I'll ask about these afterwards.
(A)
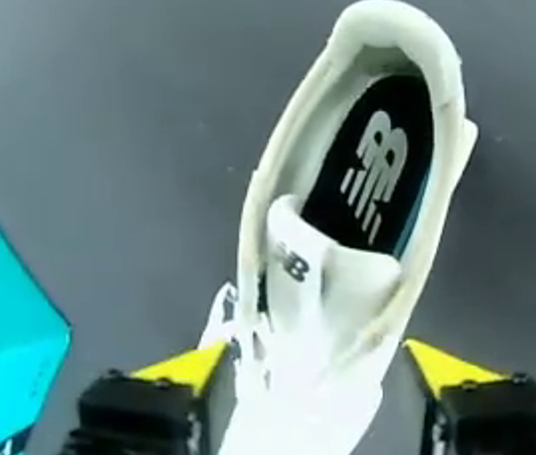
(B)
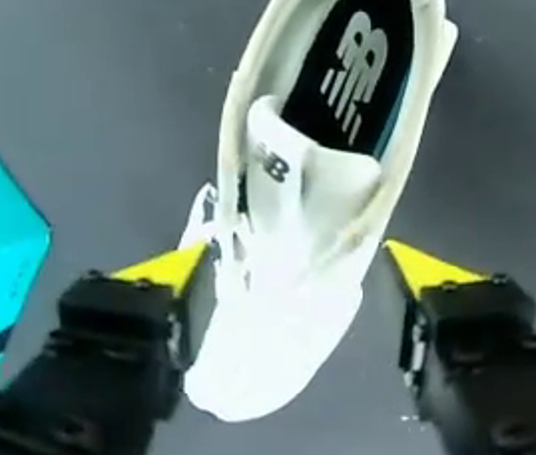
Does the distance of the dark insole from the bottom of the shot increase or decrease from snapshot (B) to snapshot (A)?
decrease
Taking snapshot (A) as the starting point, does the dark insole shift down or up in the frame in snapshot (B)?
up
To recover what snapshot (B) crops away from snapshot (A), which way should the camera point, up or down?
up
